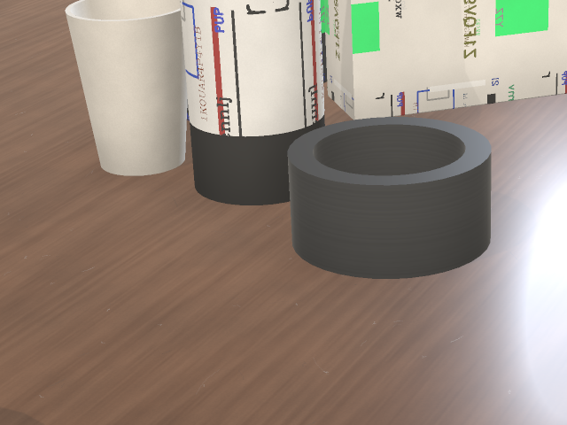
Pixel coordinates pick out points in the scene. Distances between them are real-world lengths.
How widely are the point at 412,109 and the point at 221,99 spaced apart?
19.0cm

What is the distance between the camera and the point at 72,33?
0.787 meters

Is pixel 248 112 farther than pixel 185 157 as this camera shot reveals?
No

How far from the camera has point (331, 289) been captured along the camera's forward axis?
0.653 metres

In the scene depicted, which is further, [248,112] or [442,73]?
[442,73]

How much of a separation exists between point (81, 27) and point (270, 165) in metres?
0.135

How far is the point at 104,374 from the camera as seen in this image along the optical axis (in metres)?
0.585

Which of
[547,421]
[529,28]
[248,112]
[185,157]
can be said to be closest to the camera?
[547,421]

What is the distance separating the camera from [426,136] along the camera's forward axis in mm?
719

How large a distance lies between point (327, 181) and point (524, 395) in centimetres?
15.4

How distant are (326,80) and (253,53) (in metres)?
0.245

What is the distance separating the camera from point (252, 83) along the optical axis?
2.396 ft

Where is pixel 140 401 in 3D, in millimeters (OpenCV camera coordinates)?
(-58, 77, 563)

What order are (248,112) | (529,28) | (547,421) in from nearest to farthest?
(547,421) → (248,112) → (529,28)

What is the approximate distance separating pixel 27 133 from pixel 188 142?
11.1 centimetres

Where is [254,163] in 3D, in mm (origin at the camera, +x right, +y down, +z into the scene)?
(-16, -27, 747)

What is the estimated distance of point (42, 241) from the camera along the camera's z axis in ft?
2.378

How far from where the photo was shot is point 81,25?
2.540 ft

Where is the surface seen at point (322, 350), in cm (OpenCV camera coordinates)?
(1.7, 5.9, 59.6)

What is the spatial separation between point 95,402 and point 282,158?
0.227 meters

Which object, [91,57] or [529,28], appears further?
[529,28]

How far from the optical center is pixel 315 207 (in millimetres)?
664

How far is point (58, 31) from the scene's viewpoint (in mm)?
1138
